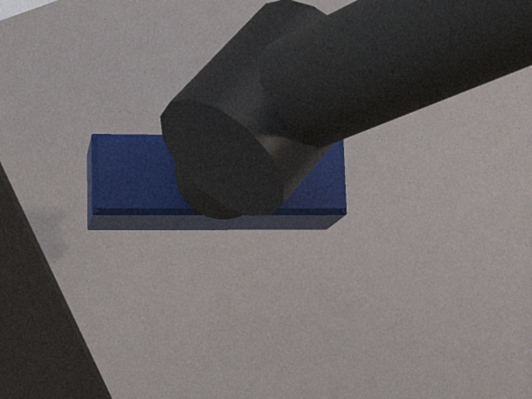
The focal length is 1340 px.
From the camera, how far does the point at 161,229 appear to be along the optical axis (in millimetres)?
710

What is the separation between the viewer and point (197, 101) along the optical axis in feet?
1.69

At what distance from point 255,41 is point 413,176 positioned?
1.350 ft

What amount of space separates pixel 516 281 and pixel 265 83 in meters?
0.56

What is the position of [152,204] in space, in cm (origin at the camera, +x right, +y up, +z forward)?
(-5.6, -0.3, 66.7)

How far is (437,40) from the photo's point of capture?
45.7cm

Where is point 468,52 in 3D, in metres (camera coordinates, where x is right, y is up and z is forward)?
(0.068, 0.050, 0.453)

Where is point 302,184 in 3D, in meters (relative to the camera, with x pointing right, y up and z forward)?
(0.019, 0.007, 0.683)

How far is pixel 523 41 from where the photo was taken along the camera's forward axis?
1.445 ft

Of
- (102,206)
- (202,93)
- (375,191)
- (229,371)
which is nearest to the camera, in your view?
(202,93)

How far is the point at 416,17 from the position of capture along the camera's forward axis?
1.511ft

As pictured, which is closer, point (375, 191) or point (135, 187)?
point (135, 187)

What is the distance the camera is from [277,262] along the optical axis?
3.096 feet

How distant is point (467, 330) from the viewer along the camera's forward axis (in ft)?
3.47

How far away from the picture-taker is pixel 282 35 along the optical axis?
534 millimetres

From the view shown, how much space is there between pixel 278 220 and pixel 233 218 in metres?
0.04

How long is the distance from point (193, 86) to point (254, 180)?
0.04 m

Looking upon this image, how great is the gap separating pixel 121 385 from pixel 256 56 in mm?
499

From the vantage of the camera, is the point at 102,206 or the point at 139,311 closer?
the point at 102,206

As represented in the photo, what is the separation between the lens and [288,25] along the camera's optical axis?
0.54 metres

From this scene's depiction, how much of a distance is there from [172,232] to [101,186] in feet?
0.77

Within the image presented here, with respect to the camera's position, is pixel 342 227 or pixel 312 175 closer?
pixel 312 175

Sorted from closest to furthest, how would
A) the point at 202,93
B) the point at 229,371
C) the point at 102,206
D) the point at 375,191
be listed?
the point at 202,93 → the point at 102,206 → the point at 375,191 → the point at 229,371
